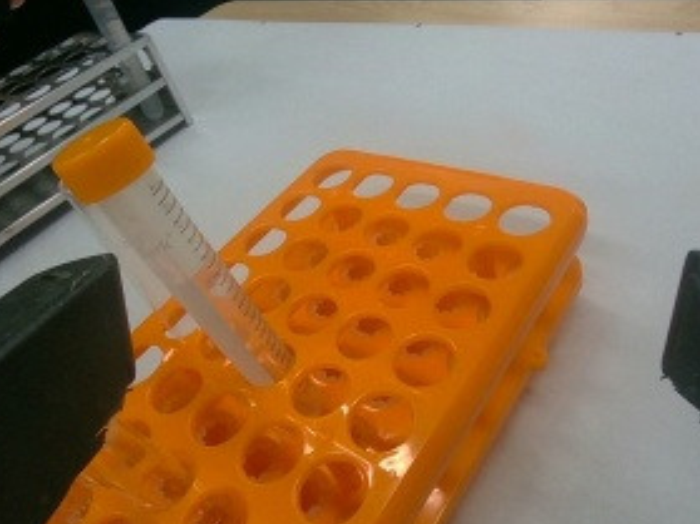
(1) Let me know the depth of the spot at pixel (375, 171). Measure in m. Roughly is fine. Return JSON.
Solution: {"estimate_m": 0.24}
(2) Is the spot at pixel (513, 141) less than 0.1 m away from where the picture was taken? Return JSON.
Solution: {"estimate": false}
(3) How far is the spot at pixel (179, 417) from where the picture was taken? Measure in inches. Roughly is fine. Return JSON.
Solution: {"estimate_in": 7}
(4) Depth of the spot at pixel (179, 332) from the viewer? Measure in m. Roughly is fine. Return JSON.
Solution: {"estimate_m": 0.20}
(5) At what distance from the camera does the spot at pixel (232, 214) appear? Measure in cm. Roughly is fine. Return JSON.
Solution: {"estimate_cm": 33}
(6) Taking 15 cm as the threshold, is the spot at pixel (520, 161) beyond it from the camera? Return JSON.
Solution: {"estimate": true}
